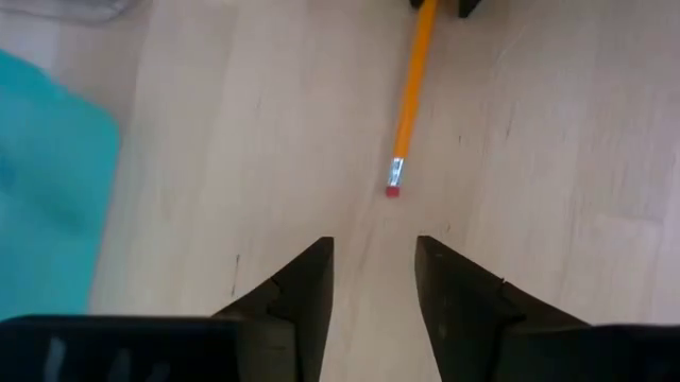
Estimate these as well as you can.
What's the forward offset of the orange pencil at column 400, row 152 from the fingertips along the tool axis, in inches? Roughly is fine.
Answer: 3 in
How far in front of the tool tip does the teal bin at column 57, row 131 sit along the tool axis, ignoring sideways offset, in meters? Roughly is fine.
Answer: 0.04 m
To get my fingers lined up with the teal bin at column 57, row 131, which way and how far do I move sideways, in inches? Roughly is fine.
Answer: 5 in left
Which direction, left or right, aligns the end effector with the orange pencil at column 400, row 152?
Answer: Right
